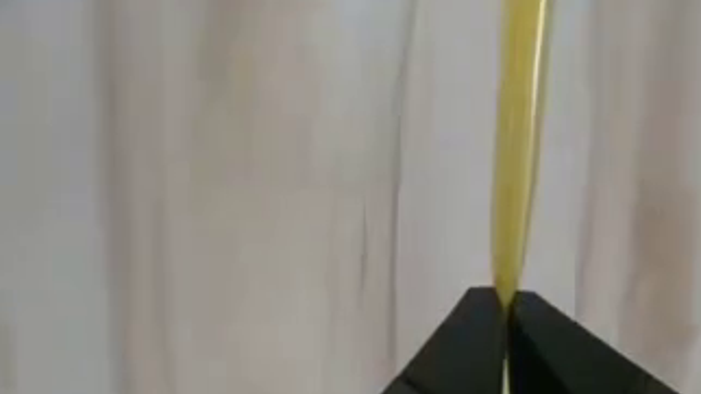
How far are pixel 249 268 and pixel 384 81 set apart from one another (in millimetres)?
56

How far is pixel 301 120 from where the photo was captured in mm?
169

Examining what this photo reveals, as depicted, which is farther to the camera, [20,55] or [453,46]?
[453,46]

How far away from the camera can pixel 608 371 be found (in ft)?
0.240

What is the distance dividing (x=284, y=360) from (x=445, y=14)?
0.095 meters

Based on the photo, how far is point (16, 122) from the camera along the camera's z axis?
154 millimetres

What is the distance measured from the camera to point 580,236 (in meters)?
0.196

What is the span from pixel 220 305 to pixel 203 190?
1.13 inches

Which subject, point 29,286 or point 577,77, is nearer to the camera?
point 29,286

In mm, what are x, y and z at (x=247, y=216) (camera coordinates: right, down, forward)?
(-24, 5, 171)

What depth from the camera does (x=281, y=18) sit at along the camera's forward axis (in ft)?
0.533

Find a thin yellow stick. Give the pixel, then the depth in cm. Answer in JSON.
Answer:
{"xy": [527, 42], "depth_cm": 17.9}

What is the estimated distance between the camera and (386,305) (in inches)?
7.30

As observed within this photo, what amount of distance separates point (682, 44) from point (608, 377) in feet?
0.493

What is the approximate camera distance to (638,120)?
0.633 ft

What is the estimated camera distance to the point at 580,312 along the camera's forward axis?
0.664ft

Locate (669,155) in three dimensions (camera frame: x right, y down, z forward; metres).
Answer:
(0.094, -0.012, 0.198)
